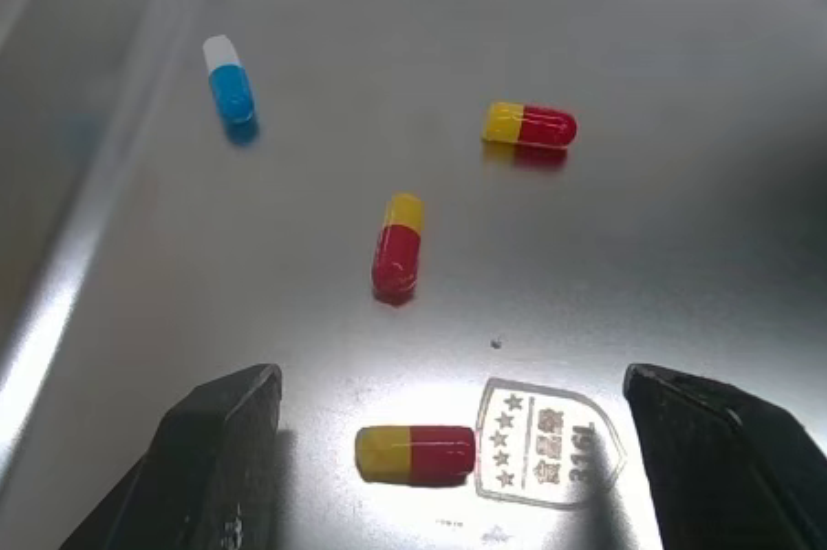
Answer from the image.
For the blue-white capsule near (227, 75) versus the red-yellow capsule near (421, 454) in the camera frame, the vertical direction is up.
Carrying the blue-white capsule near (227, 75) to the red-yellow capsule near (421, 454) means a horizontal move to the right in the frame.
